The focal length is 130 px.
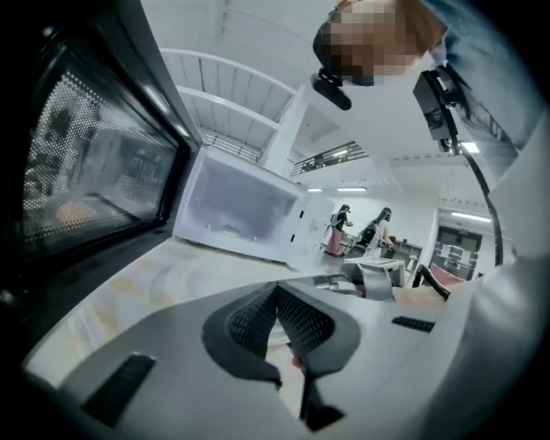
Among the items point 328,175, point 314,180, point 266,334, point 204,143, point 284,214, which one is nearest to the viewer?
point 266,334

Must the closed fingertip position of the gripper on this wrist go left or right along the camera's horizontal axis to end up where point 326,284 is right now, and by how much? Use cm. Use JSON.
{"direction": "right", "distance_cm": 5.3}

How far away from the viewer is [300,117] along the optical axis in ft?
4.358

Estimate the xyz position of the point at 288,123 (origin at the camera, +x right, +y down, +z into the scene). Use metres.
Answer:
(0.104, -0.757, 0.874)

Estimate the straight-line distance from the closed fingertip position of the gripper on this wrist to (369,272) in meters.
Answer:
0.093

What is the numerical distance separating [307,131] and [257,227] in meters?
4.008

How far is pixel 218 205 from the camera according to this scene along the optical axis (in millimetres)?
534

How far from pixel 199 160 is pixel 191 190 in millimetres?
74

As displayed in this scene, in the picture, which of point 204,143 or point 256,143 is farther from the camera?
point 256,143

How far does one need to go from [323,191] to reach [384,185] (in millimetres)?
2383

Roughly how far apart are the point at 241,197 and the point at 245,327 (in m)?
0.538

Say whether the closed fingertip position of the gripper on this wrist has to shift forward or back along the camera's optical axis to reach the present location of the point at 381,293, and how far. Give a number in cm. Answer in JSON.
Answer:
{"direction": "back", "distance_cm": 1.8}

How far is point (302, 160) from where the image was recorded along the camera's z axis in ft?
17.204

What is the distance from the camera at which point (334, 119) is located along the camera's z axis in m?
1.683

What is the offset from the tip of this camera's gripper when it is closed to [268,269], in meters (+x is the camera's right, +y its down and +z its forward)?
(-0.026, 0.085, 0.240)

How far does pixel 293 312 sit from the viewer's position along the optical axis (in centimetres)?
8.1

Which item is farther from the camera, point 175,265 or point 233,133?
point 233,133

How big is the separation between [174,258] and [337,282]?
28.8 cm

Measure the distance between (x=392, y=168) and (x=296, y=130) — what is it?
2681 mm

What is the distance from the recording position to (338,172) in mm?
3974

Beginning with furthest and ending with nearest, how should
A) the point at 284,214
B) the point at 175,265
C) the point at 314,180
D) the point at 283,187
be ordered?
the point at 314,180 > the point at 284,214 > the point at 283,187 > the point at 175,265

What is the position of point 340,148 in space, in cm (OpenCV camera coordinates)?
(202.8, -222.4, 346.1)

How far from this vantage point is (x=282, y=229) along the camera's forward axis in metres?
0.408

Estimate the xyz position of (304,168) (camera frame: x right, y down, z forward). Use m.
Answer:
(1.228, -2.130, 5.106)

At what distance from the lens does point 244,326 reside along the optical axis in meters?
0.065

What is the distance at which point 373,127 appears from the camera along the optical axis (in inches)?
66.46

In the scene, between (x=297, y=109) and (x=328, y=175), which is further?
(x=328, y=175)
